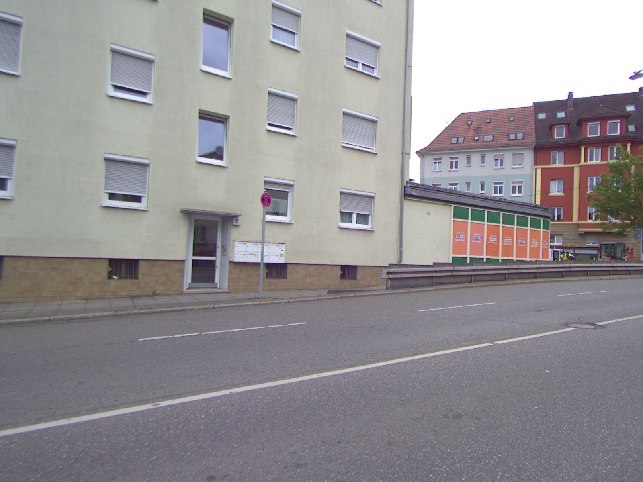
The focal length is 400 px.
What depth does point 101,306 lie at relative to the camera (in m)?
9.42

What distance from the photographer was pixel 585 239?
45.4 metres

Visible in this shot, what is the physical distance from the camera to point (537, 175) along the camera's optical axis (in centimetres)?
4730

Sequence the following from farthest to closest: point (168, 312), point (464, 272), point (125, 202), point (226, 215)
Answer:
point (464, 272), point (226, 215), point (125, 202), point (168, 312)

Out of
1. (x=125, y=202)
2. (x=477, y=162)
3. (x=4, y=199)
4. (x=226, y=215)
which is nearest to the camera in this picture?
(x=4, y=199)

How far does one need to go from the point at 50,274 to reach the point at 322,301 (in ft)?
22.9

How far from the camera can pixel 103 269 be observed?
1102cm

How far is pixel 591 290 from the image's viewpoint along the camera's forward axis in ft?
41.0

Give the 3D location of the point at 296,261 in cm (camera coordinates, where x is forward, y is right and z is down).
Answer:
(1384, -86, 69)

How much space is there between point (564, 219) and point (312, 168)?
43298 mm

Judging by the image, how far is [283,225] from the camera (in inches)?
534

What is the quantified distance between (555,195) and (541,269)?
34315mm

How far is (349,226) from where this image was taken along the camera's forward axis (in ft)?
48.7

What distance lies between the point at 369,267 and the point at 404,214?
276 cm

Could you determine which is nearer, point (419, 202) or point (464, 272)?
point (464, 272)

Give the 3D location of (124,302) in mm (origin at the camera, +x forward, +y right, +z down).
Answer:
(9877, -4775, 1443)

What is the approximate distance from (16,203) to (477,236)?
56.1 feet

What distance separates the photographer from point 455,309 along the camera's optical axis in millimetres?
9009

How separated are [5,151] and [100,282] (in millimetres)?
3739

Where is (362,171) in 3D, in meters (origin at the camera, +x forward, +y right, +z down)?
(15.18, 1.59, -2.57)

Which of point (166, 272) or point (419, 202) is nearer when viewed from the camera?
point (166, 272)

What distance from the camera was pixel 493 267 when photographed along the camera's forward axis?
635 inches

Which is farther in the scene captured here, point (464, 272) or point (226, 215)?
point (464, 272)
